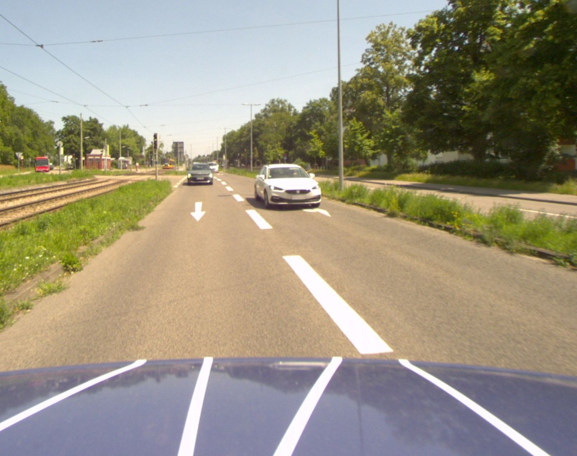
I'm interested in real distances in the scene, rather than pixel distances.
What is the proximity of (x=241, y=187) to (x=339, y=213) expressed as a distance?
13.4 meters

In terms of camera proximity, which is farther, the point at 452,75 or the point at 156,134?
the point at 452,75

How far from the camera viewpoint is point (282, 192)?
532 inches

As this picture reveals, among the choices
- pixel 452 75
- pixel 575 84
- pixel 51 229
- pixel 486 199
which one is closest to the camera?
pixel 51 229

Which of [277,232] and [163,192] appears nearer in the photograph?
[277,232]

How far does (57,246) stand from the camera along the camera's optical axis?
19.3 feet

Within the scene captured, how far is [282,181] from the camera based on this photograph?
14.1 metres

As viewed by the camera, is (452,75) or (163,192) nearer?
(163,192)

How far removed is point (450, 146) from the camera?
37330mm

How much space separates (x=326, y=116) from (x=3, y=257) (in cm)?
6876

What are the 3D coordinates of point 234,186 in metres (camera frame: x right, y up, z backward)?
(-3.77, 2.72, -25.22)

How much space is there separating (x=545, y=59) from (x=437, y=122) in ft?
31.8

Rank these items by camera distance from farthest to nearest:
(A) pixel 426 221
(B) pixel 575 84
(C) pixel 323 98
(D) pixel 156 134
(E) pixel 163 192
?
(C) pixel 323 98 → (D) pixel 156 134 → (B) pixel 575 84 → (E) pixel 163 192 → (A) pixel 426 221

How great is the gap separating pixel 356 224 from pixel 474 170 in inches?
942

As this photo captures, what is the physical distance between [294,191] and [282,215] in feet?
5.07

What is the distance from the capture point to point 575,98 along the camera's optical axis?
71.9ft

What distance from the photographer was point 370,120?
4949cm

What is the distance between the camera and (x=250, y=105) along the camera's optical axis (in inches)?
1784

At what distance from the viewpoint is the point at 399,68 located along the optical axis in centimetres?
4506

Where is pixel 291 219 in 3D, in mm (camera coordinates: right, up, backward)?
(-53, 296, -11581)

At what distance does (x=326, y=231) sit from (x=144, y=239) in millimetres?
4296

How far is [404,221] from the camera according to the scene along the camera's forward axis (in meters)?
10.6

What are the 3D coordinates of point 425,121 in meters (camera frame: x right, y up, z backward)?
(11.04, 9.12, -34.29)
